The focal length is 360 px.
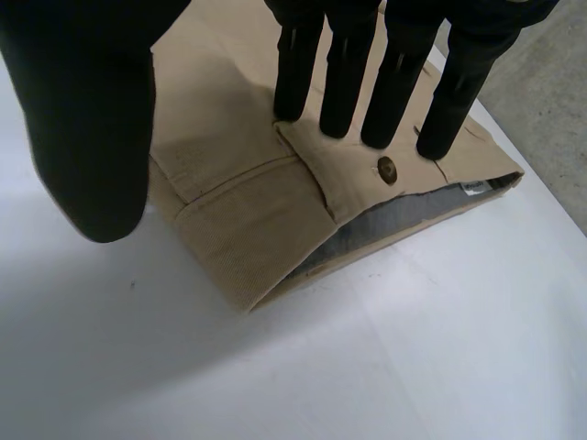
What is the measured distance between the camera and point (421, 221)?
0.808 feet

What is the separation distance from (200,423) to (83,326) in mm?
46

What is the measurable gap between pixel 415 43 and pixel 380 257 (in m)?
0.12

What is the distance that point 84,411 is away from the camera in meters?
0.10

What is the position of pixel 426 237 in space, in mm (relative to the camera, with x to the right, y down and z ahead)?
(93, 14, 247)

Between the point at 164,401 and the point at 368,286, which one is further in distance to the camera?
the point at 368,286

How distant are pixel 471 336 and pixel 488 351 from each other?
1.4cm

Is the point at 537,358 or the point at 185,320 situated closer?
the point at 185,320

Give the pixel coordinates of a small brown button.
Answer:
(387,169)

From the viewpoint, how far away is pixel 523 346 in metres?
0.24

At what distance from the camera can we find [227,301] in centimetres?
13.5

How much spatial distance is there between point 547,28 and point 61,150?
0.71 m

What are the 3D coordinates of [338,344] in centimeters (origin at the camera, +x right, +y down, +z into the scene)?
(2.1, 5.5, 15.6)

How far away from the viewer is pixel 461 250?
26.7 centimetres

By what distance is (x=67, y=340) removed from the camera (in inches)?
4.05

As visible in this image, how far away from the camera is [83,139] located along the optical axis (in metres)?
0.07

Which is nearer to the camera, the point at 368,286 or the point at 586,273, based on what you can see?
the point at 368,286

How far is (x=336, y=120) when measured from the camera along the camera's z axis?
0.478 feet
